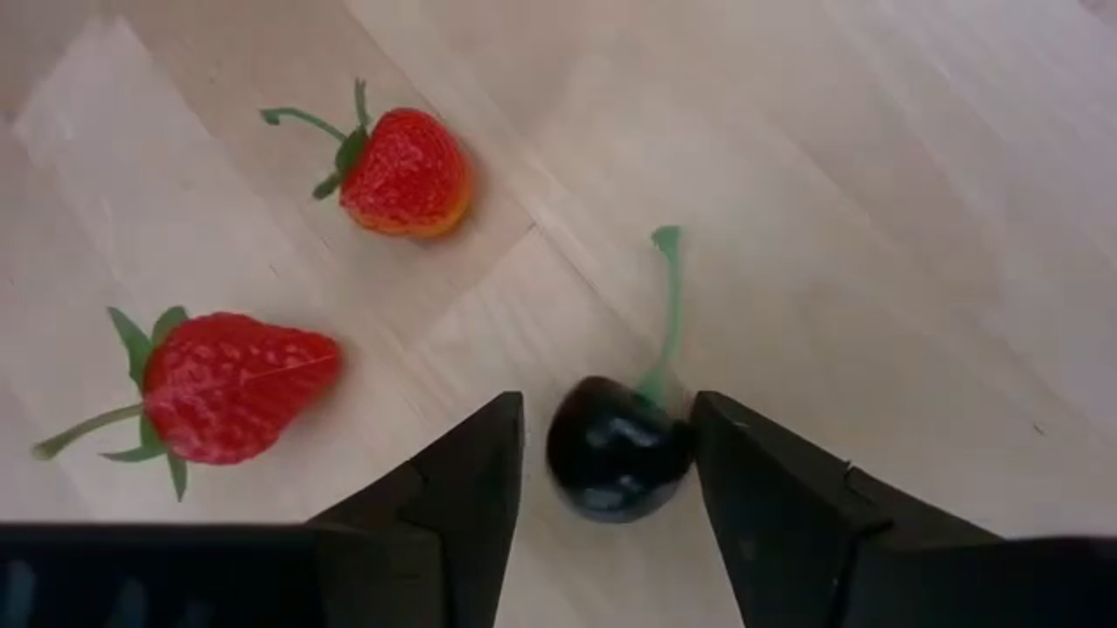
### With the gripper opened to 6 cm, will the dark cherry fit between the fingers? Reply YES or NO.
YES.

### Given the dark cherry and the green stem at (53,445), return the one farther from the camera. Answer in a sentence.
It's the green stem.

